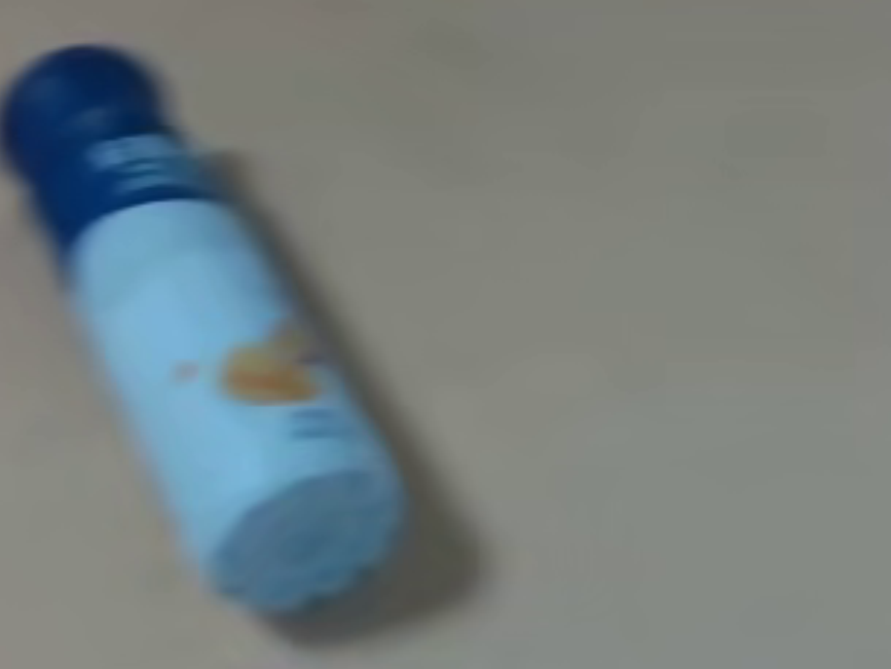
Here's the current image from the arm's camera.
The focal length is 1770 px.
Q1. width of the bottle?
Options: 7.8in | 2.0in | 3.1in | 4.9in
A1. 2.0in

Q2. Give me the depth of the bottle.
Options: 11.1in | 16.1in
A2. 16.1in

